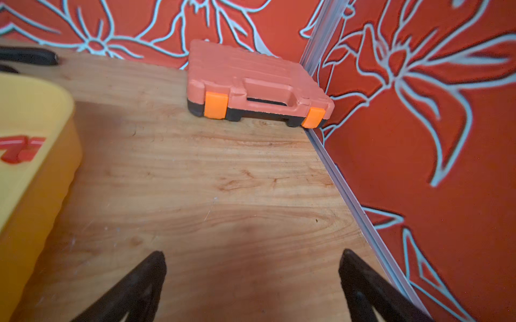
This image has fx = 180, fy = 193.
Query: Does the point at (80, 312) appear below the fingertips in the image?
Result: Yes
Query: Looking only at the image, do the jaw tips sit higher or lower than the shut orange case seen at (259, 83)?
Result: Lower
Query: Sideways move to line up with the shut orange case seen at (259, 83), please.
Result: Right 1.0 cm
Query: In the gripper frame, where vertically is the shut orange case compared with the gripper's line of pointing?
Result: Up 5.3 cm
